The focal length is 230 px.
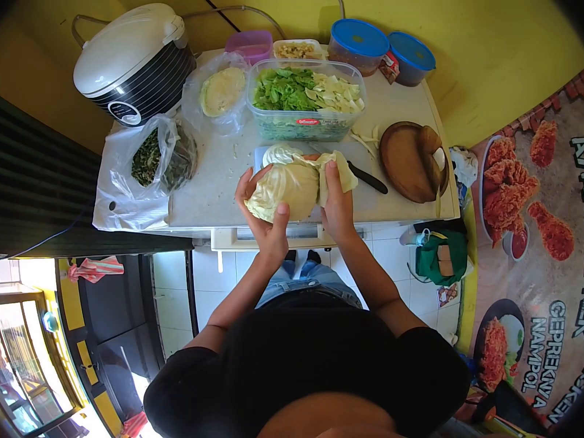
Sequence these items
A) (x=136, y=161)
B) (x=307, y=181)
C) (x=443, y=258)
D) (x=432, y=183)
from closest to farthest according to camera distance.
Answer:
(x=307, y=181), (x=136, y=161), (x=432, y=183), (x=443, y=258)

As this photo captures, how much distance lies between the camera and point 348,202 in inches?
12.45

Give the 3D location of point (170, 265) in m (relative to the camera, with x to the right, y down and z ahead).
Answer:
(-0.786, 0.308, 1.291)

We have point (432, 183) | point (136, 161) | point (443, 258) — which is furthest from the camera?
point (443, 258)

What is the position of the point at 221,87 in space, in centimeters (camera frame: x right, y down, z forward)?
(-15.0, -28.1, 40.4)

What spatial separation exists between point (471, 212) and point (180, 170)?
177.0 cm

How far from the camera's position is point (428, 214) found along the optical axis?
0.445 metres

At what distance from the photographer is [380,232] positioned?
4.502 ft

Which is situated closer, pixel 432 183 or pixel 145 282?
pixel 432 183

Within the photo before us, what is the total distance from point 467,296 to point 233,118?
6.081ft

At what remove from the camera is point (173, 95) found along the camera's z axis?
0.384m

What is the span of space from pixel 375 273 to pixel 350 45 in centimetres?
49.9

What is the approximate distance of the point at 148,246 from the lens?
0.824 metres

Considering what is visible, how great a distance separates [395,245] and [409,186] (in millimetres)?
1064

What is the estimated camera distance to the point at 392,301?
39.1cm

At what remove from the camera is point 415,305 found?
1.336 m

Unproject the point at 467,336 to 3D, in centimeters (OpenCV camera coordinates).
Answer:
(134.1, 89.1, 113.3)

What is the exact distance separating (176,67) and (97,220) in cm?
40.9

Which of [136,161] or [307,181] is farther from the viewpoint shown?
[136,161]

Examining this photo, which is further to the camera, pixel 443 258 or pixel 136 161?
pixel 443 258

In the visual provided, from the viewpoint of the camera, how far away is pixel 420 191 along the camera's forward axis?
17.21 inches

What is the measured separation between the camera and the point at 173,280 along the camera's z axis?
4.233ft

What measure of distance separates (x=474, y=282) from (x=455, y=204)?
1290 mm
